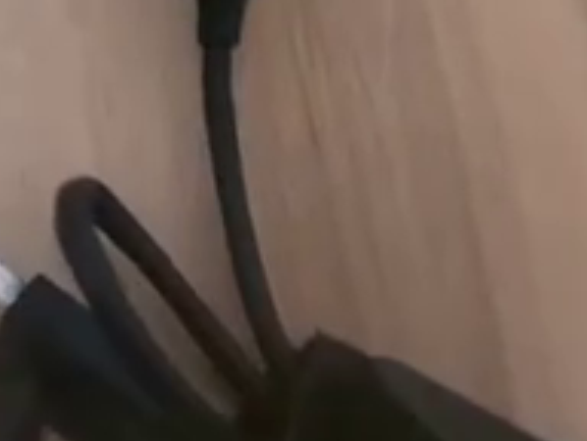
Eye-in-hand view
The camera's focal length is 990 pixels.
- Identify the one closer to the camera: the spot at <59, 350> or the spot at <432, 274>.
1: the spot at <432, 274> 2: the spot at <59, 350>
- 2
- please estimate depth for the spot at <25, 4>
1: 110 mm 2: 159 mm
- 1
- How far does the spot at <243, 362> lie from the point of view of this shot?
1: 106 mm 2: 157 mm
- 1
